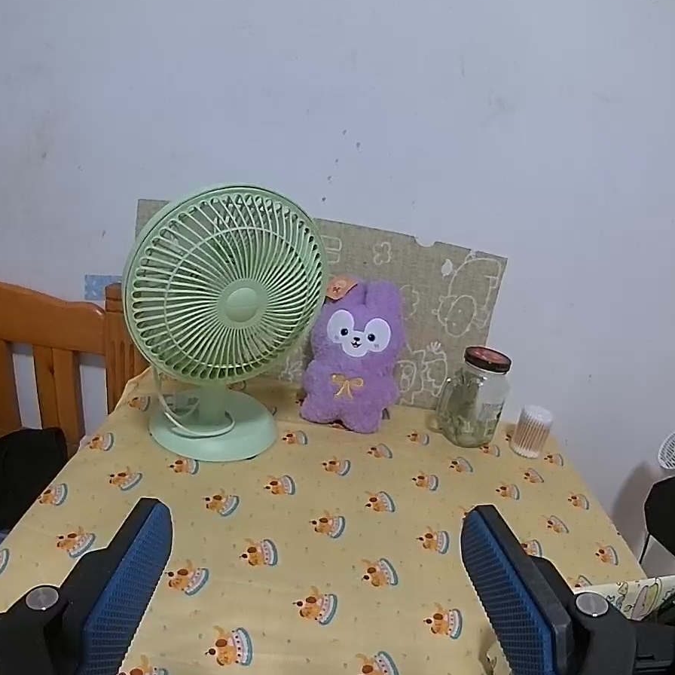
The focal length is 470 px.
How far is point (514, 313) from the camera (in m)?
0.711
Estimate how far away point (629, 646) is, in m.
0.056
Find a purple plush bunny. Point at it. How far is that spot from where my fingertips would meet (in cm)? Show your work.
Where the fingertips would meet: pixel (313, 503), depth ~ 13.1 cm
Purple plush bunny: pixel (351, 358), depth ~ 64.7 cm
Forward = object depth - fingertip depth = 64.7 - 13.1 = 51.6 cm
Right of the fingertips ~ 5.3 cm
Down from the fingertips ~ -6.8 cm
Straight-line distance = sqrt(forward**2 + right**2 + down**2) = sqrt(51.6**2 + 5.3**2 + (-6.8)**2) = 52.3 cm
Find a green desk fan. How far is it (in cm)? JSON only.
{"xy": [223, 316], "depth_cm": 43.7}
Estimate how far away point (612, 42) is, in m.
0.505
